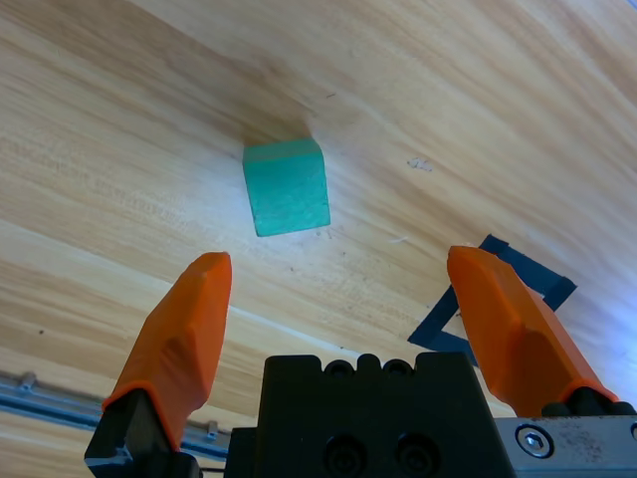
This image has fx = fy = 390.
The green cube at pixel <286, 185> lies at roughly twenty centimetres from the camera.
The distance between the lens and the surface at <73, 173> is twenty-two centimetres.
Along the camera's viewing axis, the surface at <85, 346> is twenty-seven centimetres out.
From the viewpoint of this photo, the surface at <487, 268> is twelve centimetres away.
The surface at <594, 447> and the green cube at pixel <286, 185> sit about sixteen centimetres from each other.
